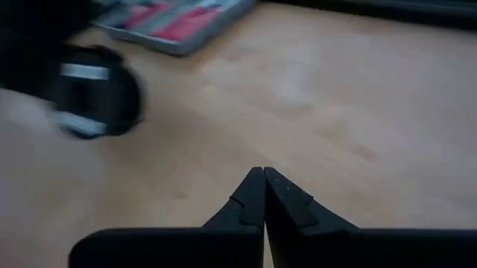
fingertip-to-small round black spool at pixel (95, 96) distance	6.3 in.
